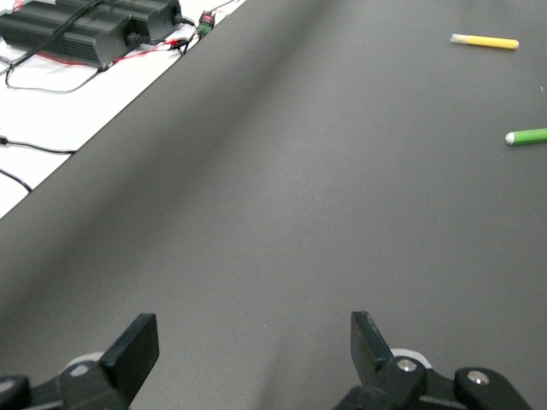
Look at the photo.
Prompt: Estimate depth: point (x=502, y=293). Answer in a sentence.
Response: The camera sees point (x=502, y=293) at a depth of 35.8 centimetres.

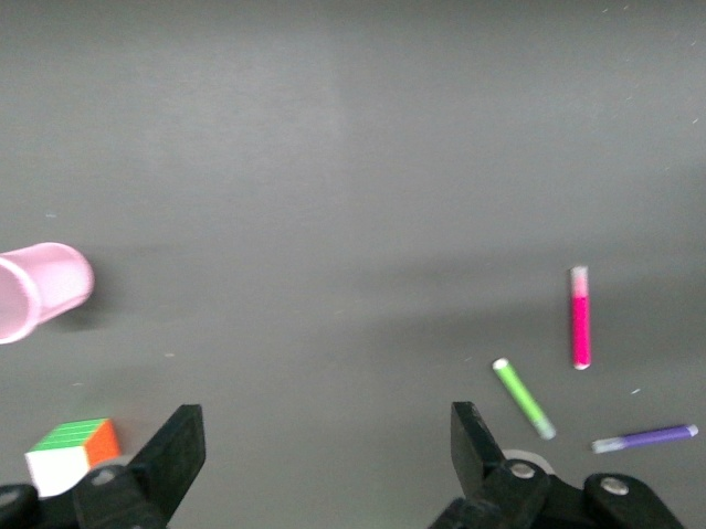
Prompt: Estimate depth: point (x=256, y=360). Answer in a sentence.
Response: The camera sees point (x=256, y=360) at a depth of 52.5 centimetres.

